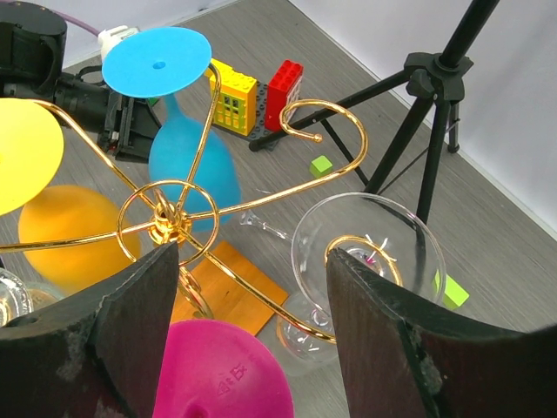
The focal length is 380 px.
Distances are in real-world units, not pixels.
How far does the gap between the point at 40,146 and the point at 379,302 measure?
19.5 centimetres

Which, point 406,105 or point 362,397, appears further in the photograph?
point 406,105

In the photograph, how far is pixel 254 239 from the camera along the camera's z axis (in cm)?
55.6

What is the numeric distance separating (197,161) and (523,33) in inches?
20.61

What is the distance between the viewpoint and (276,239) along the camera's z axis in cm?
56.0

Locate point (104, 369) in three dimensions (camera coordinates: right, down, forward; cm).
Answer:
(-3.7, 3.4, 7.7)

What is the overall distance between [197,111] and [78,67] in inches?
10.45

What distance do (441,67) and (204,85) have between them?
1.484ft

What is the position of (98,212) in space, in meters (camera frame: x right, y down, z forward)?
(-0.150, 0.003, 0.304)

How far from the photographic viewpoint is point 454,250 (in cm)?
57.9

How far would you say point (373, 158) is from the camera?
650 millimetres

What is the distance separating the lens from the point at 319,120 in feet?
1.642

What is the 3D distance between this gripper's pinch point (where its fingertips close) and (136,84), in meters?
0.159

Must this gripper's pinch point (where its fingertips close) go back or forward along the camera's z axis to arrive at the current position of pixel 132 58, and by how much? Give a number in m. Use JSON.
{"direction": "forward", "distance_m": 0.108}

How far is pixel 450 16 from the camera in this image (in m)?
0.590

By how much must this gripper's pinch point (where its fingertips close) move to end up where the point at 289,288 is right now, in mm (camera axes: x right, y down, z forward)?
(26, 94, 377)

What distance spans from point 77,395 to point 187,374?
0.302ft

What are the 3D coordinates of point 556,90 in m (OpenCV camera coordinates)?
(0.376, -0.161, 0.528)

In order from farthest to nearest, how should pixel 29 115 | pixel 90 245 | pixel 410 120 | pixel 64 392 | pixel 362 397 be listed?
pixel 410 120 > pixel 90 245 > pixel 29 115 > pixel 362 397 > pixel 64 392

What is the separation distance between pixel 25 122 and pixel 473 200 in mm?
626

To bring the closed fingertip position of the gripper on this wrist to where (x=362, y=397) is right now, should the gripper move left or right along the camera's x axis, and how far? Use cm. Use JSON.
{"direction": "right", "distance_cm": 3.4}

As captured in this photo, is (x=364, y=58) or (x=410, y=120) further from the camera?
(x=364, y=58)

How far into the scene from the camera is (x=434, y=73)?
363 millimetres

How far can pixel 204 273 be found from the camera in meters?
0.504

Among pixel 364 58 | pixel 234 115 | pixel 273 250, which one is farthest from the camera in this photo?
pixel 364 58

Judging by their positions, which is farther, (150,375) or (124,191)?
(124,191)

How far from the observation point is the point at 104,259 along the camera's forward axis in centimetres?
29.8
